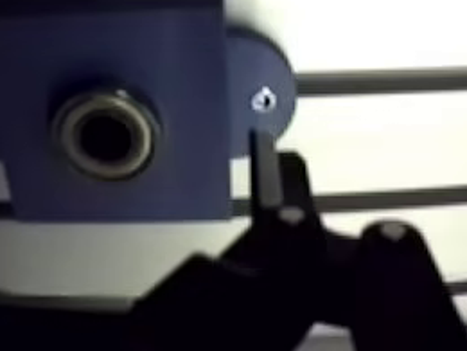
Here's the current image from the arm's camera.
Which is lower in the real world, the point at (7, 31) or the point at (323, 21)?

The point at (323, 21).

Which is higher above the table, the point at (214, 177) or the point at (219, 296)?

The point at (219, 296).

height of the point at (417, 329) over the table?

0.137 m.

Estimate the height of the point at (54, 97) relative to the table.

0.026 m.

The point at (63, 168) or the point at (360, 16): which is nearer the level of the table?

The point at (360, 16).

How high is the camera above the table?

0.209 m.

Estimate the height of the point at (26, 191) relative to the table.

0.026 m.

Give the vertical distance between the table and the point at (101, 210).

0.026 m.

